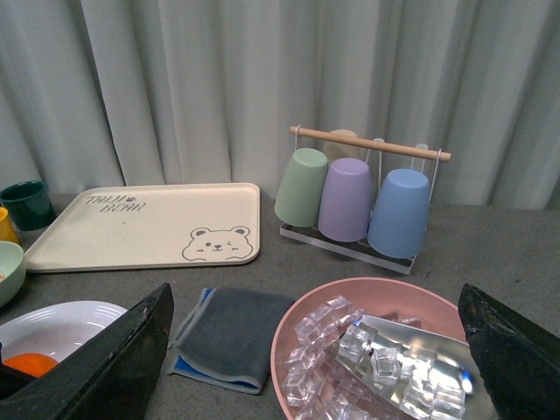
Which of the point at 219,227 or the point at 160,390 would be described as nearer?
the point at 160,390

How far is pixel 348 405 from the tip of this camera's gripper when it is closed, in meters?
0.254

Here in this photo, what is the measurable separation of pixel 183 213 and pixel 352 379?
48.1 cm

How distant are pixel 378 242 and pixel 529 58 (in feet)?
1.373

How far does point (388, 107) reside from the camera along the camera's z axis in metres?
0.686

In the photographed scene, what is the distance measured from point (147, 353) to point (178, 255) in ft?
1.671

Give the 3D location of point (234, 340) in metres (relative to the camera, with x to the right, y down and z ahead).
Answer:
(-0.054, 0.151, 0.414)

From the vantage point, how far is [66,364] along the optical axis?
6.8 centimetres

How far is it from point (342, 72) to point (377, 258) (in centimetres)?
34.2

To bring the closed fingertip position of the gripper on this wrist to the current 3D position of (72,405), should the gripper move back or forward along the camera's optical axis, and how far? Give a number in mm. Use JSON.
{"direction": "back", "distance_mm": 41}

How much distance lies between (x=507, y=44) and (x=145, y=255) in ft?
2.314

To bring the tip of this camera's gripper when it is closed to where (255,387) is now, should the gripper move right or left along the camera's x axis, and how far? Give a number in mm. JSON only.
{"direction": "left", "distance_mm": 34}

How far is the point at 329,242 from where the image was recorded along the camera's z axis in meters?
0.580

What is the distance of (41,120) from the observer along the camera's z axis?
2.259 feet

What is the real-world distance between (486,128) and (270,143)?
41.6 centimetres

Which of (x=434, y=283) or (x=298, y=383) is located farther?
(x=434, y=283)

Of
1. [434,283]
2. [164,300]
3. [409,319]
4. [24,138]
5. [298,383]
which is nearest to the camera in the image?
[164,300]

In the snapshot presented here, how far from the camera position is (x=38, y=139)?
723mm

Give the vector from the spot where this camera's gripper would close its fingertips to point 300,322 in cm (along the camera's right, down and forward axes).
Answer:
(1.2, 8.7, 25.1)

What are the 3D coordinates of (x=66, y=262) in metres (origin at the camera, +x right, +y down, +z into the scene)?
(-0.346, 0.077, 0.560)

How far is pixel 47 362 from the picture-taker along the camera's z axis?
13.64 inches

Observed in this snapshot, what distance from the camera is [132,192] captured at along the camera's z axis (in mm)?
759

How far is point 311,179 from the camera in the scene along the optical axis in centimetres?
51.5

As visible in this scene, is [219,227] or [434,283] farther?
[219,227]

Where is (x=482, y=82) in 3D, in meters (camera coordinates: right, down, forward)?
(0.371, -0.242, 0.634)

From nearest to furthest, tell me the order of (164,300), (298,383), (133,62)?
(164,300) → (298,383) → (133,62)

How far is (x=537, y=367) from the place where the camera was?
0.073 m
